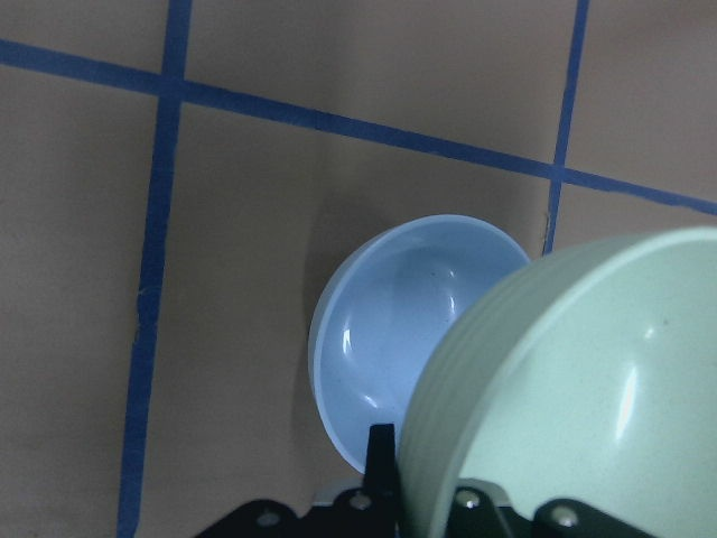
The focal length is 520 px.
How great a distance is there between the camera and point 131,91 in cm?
22.3

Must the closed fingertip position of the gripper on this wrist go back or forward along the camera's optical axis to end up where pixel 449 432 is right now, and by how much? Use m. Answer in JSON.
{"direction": "back", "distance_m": 0.044}

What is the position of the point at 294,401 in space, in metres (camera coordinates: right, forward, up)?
(-0.037, 0.273, -0.071)

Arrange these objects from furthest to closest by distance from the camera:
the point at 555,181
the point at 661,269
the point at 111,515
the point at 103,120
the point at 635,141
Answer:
the point at 635,141 > the point at 555,181 > the point at 111,515 > the point at 103,120 > the point at 661,269

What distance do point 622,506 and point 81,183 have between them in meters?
0.248

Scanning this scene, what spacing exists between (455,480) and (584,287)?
51mm

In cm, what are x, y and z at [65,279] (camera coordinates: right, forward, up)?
(-12.8, 22.3, -0.5)

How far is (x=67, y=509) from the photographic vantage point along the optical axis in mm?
235

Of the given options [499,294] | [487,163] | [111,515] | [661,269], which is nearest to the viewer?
[499,294]

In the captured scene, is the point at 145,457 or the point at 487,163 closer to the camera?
the point at 145,457

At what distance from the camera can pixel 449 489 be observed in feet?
0.360

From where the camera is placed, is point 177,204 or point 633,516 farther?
point 177,204

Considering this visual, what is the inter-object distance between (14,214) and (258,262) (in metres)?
0.103

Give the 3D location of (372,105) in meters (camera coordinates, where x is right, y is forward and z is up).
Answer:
(0.005, 0.271, 0.085)

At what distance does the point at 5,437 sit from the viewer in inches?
8.70

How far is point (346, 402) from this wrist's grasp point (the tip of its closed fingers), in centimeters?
11.2

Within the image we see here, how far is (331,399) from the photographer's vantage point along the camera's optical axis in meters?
0.260

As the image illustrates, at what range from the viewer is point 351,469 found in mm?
286

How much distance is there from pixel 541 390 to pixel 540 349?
1.6 cm

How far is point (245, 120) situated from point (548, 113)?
188 mm

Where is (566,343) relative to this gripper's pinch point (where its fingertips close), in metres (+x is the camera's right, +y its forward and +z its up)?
(0.057, 0.015, 0.033)

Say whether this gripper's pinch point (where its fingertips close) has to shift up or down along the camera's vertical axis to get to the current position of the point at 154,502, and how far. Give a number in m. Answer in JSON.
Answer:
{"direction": "down", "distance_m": 0.055}

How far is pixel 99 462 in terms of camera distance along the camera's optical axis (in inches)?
9.38

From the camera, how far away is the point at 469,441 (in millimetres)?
112

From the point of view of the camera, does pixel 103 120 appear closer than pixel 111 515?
Yes

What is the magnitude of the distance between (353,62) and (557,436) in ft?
0.648

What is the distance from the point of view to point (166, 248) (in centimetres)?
23.8
